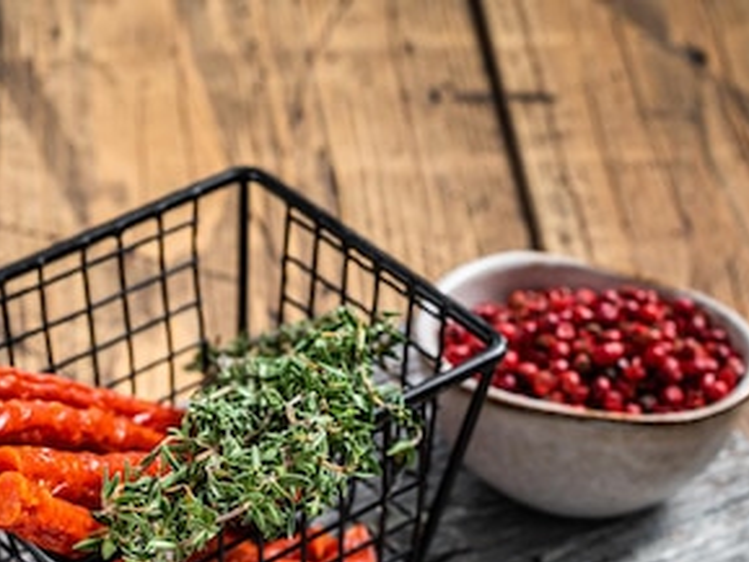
how far is the green herb bunch at [250, 457] from the ceramic bowl at [584, 436] in real life
Report lengths in cm. No need to be exact.
roughly 10 centimetres

Tell me if the ceramic bowl at [584, 436] is wider than 10 centimetres. Write 1 for yes and 0 for no.
0

